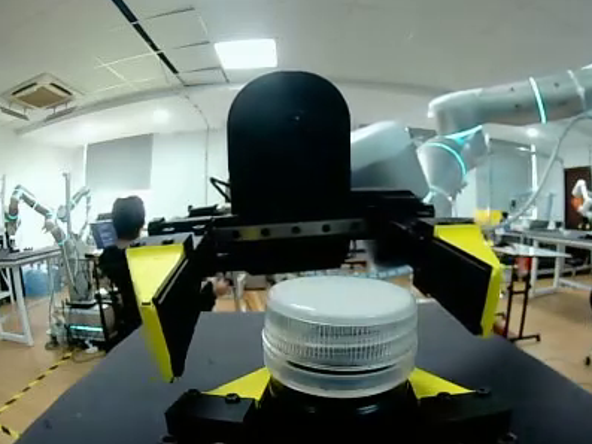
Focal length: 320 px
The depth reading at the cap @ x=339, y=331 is 7.4 cm.
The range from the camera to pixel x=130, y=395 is 32.3 cm.
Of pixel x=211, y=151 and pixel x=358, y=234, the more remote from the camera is pixel x=211, y=151.
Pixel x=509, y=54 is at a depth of 223.4 cm.
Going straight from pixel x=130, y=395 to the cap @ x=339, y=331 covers 39.0 cm.
